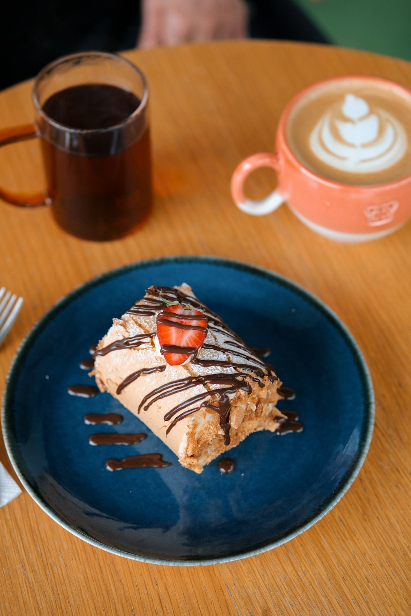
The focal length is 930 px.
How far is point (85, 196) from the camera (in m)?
0.568
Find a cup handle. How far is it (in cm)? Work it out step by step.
Pixel: (241, 178)
Endpoints: (255, 154), (255, 215)
Apparent span = 215 - 154 = 61 px
Real span ≈ 3.9 cm
Distance from the camera = focal length * real span / apparent span = 930 * 3.9 / 61 = 59.5 cm
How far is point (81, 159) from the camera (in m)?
0.545
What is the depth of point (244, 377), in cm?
49.8
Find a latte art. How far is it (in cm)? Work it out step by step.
Pixel: (359, 138)
Endpoints: (312, 134), (407, 141)
Apparent span = sqrt((407 - 312)^2 + (141 - 134)^2) = 95 px
Real span ≈ 5.8 cm
Distance from the camera = focal length * real span / apparent span = 930 * 5.8 / 95 = 56.8 cm
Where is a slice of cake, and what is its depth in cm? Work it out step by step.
Pixel: (187, 376)
Endpoints: (114, 319), (273, 430)
Apparent span = sqrt((273 - 114)^2 + (430 - 319)^2) = 194 px
Real span ≈ 10.5 cm
Distance from the camera = focal length * real span / apparent span = 930 * 10.5 / 194 = 50.3 cm
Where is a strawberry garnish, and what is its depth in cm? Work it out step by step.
Pixel: (181, 332)
Endpoints: (173, 365), (186, 305)
Apparent span = sqrt((186 - 173)^2 + (365 - 305)^2) = 61 px
Real span ≈ 3.3 cm
Distance from the camera = focal length * real span / apparent span = 930 * 3.3 / 61 = 50.3 cm
